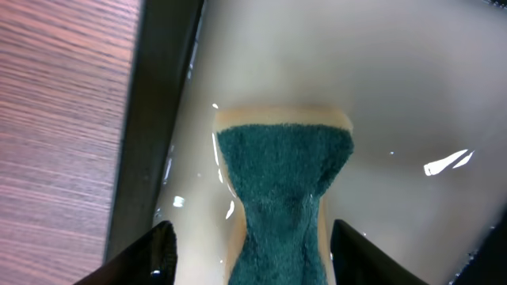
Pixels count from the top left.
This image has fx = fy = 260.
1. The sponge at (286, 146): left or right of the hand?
right
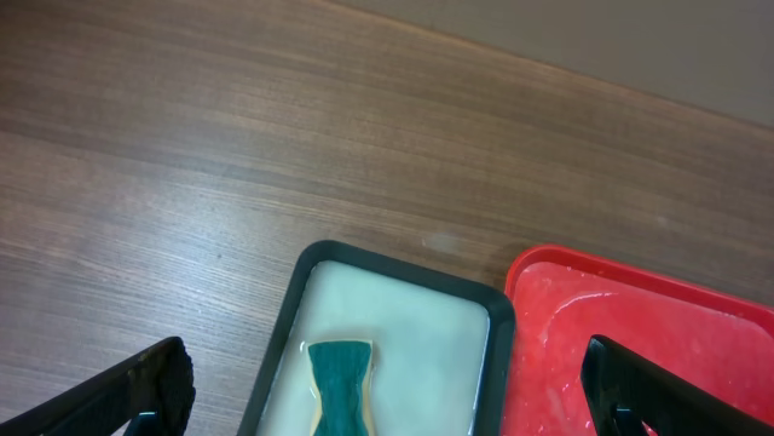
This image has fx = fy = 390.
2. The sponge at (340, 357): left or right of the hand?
left
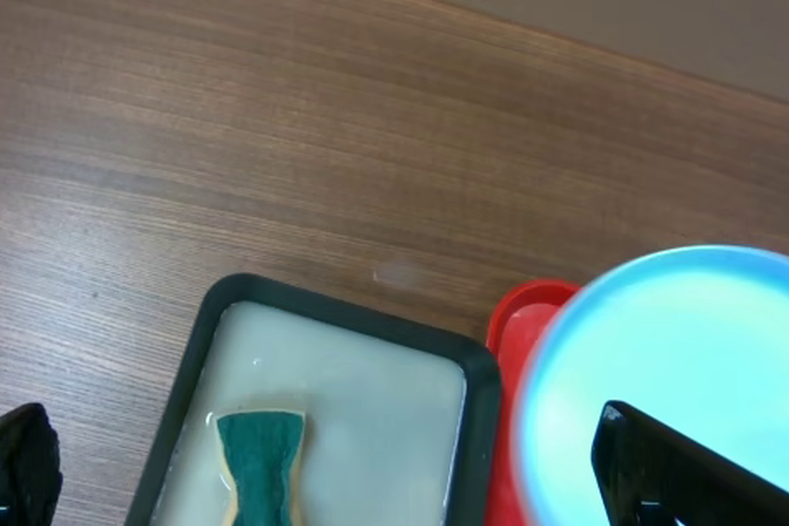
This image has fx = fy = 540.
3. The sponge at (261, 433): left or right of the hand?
left
